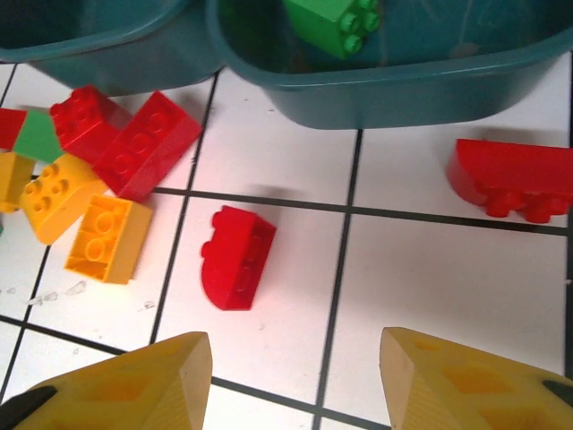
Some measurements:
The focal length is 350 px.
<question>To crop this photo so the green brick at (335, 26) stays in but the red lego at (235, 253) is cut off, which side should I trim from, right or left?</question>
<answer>Left</answer>
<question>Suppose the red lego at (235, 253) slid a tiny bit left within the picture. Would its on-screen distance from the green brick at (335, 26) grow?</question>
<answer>Yes</answer>
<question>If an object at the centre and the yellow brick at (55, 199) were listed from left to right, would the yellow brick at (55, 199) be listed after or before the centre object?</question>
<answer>Before</answer>
